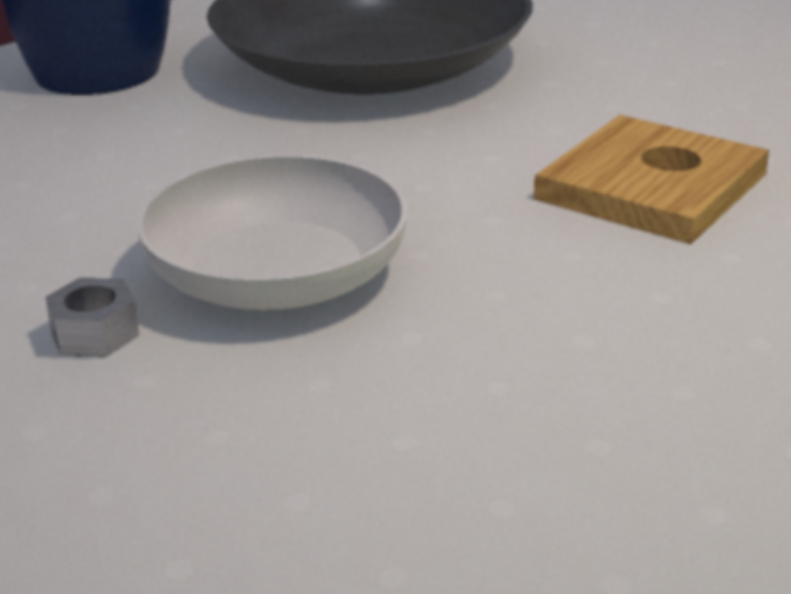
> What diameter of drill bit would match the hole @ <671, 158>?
2 cm
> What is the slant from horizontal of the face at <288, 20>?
34 degrees
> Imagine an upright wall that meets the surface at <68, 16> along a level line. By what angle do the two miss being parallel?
6 degrees
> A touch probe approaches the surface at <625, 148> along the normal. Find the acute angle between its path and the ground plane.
90 degrees
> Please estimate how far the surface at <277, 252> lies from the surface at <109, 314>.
7 cm
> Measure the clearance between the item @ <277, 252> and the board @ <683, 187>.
6 cm
